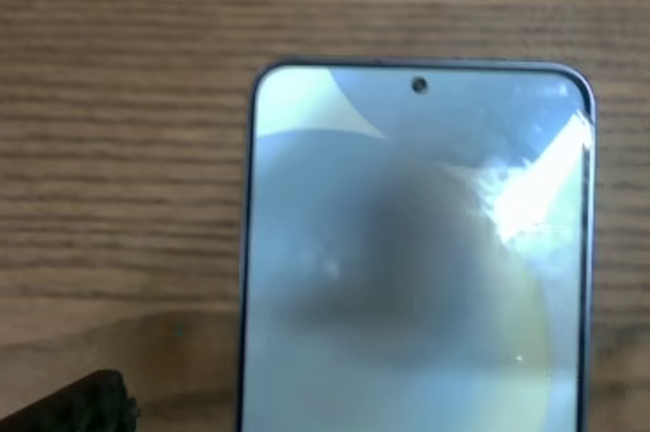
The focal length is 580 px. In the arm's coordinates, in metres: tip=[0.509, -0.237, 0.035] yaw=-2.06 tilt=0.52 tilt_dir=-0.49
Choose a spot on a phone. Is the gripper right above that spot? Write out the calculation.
Phone: at (415, 266)
Where the gripper would land: (405, 372)
Error right in the image: about 0.002 m
Error up in the image: about 0.022 m
Image right, in the arm's axes = (cos(yaw), sin(yaw)) = (cos(-2.06), sin(-2.06)) = (-0.470, -0.883)
Image up, in the arm's axes = (-sin(yaw), cos(yaw)) = (0.883, -0.470)
Move = error right * image right + error up * image up = 0.002 * (-0.470, -0.883) + 0.022 * (0.883, -0.470) = (0.018, -0.012) m
Goal = tip + move = (0.509, -0.237) + (0.018, -0.012) = (0.527, -0.249) m
Distance to move = sqrt(0.018^2 + (-0.012)^2) = 0.022 m
Lined up (within 0.02 m)? 0.022 >= 0.02, so no
